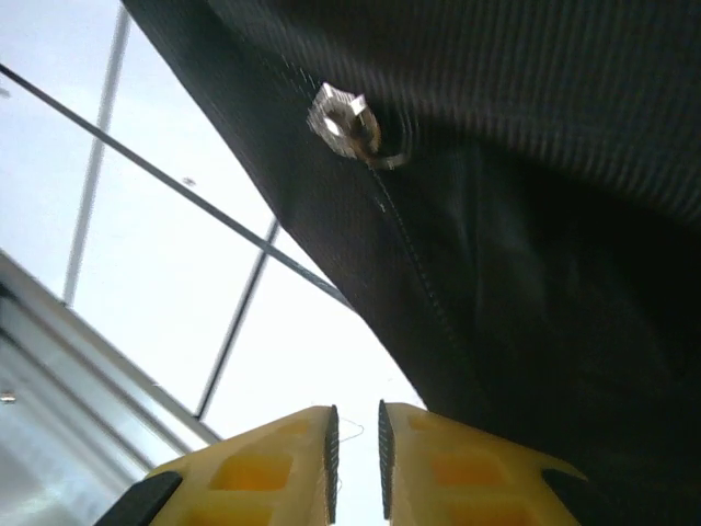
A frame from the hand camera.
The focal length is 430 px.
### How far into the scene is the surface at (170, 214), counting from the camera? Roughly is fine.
I'd say 0.19 m.

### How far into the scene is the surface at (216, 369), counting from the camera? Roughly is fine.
I'd say 0.20 m.

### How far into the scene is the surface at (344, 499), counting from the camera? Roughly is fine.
I'd say 0.18 m.

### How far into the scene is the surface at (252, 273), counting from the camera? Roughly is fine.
I'd say 0.18 m.

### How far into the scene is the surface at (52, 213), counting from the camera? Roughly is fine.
I'd say 0.22 m.

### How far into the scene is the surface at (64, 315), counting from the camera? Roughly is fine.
I'd say 0.24 m.

